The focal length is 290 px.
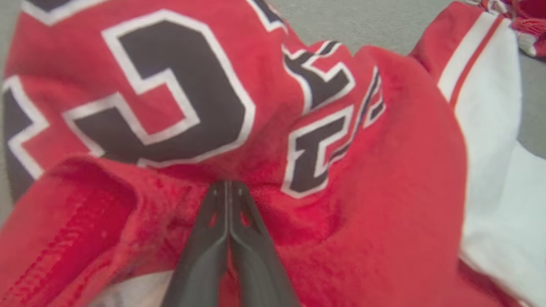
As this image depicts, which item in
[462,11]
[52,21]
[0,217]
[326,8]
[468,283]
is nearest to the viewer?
[52,21]

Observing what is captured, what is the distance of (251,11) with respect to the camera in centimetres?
8.7

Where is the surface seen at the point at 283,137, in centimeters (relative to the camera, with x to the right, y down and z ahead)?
(0.3, -0.5, 9.0)

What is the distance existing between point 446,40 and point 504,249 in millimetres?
124

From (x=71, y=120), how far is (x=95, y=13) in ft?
0.091

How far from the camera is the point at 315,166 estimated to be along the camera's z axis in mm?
98

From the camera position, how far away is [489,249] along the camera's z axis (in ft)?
0.373

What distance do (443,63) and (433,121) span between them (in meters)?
0.071

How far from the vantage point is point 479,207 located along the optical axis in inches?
5.08

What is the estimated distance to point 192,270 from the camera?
64 millimetres

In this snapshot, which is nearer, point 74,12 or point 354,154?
point 74,12

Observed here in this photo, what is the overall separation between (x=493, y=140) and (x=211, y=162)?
0.130 metres

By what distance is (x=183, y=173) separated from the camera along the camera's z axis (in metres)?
0.088

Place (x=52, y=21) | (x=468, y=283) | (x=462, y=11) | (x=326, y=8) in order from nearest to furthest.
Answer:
1. (x=52, y=21)
2. (x=468, y=283)
3. (x=462, y=11)
4. (x=326, y=8)

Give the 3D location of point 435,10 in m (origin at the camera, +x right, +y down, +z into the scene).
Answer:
(0.169, -0.150, 0.331)

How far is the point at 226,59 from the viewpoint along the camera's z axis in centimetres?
7.8

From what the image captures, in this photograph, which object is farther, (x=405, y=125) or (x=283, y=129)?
(x=405, y=125)

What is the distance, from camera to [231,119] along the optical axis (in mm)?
79

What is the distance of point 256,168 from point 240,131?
0.018 metres

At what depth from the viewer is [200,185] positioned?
9.3 cm

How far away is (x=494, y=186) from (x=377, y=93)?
7.0 cm

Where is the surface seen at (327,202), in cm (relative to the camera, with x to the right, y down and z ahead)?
(1.8, 1.7, 10.3)

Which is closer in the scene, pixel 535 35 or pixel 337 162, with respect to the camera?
pixel 337 162
